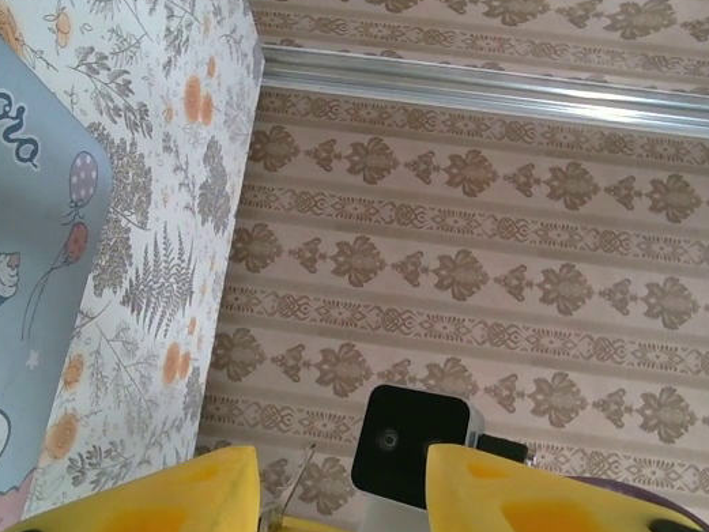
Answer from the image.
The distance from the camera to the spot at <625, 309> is 27.1 in.
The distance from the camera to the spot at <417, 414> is 7.8 in.
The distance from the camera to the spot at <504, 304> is 27.0 in.
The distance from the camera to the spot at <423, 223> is 27.8 in.
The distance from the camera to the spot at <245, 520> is 3.1 in.
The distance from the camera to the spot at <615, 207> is 28.1 in.
